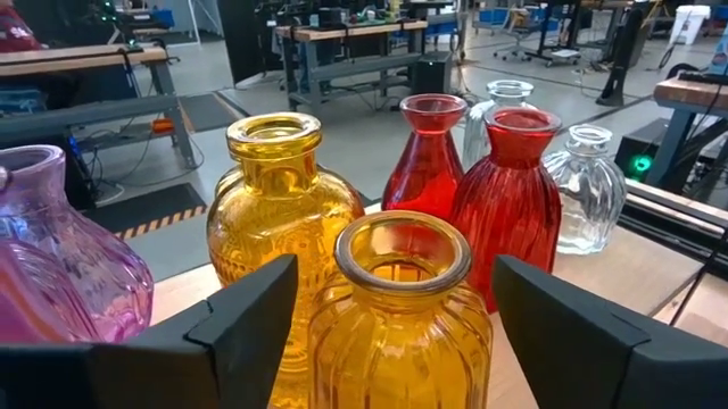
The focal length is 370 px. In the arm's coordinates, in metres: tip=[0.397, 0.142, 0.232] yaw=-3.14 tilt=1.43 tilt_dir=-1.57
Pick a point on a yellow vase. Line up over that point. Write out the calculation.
Yellow vase: pixel (399, 312)
Spot straight below the gripper: (400, 271)
Gap right in the image ≈ -0.002 m
Gap up in the image ≈ -0.019 m
Image right, in the arm's axes = (cos(yaw), sin(yaw)) = (cos(-3.14), sin(-3.14)) = (-1.000, -0.002)
Image up, in the arm's axes = (-sin(yaw), cos(yaw)) = (0.002, -1.000)
Move = gap right × image right + gap up × image up = -0.002 × (-1.000, -0.002) + (-0.019) × (0.002, -1.000) = (0.002, 0.019) m
Target = tip + move = (0.397, 0.142) + (0.002, 0.019) = (0.399, 0.161) m
Distance to move = √(0.002² + 0.019²) = 0.019 m
Lined up before moving (within 0.02 m)? 0.019 < 0.02, so yes
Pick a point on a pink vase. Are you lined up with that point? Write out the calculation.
Pink vase: pixel (63, 267)
Spot straight below the gripper: (400, 271)
Gap right in the image ≈ -0.141 m
Gap up in the image ≈ 0.038 m
Image right, in the arm's axes = (cos(yaw), sin(yaw)) = (cos(-3.14), sin(-3.14)) = (-1.000, -0.002)
Image up, in the arm's axes = (-sin(yaw), cos(yaw)) = (0.002, -1.000)
Move = gap right × image right + gap up × image up = -0.141 × (-1.000, -0.002) + 0.038 × (0.002, -1.000) = (0.141, -0.038) m
Target = tip + move = (0.397, 0.142) + (0.141, -0.038) = (0.538, 0.104) m
Distance to move = √(0.141² + (-0.038)²) = 0.146 m
Lined up (within 0.02 m)? 0.146 ≥ 0.02, so no
